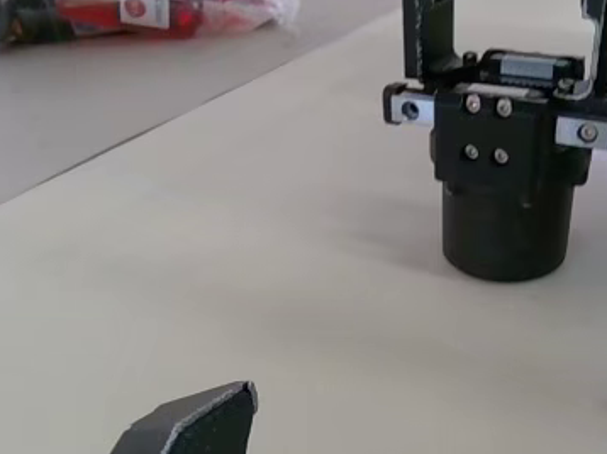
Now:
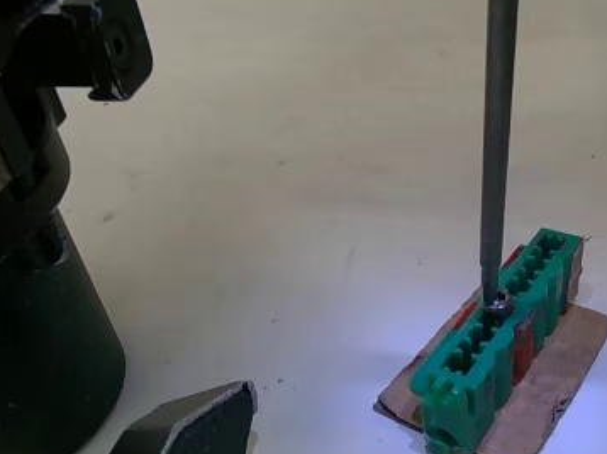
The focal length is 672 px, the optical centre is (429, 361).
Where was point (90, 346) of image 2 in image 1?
[564, 232]
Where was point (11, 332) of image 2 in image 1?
[557, 211]
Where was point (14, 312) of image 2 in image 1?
[561, 203]
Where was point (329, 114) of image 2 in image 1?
out of view
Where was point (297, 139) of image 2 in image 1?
out of view
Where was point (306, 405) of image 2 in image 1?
out of view
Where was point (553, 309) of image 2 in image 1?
out of view
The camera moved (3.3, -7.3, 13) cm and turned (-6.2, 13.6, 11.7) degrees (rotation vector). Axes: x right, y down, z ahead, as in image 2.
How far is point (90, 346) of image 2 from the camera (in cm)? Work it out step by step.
Match in image 1: (564, 232)
Lens distortion: small
With the camera's turn undone = (564, 232) rotated by (6.2, -13.6, -11.7) degrees = (368, 148)
Parallax in x = 368 - 90 = 278 px
Pixels from centre = 368 - 429 = -61 px
Depth = (focal length * move right - pixels from centre * move ahead) / parallax = (672 * 3.3 - (-61) * 13) / 278 = (2217.6 - (-793)) / 278 = 3010.6 / 278 = 10.8 cm
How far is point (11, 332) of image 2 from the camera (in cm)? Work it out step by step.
Match in image 1: (557, 211)
Lens distortion: too large to triangulate
Depth: about 8.9 cm
